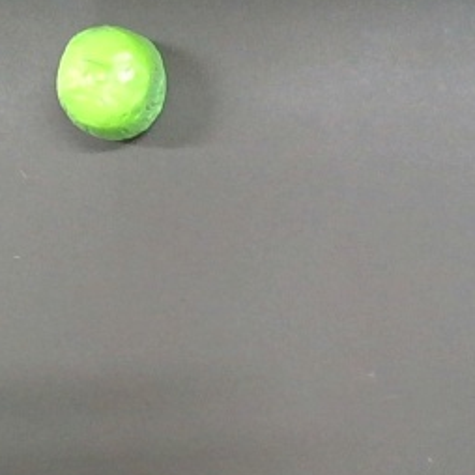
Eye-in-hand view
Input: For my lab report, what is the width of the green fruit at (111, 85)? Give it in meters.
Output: Approximately 0.073 meters.
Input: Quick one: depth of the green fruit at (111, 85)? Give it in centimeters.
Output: Approximately 46.7 centimeters.
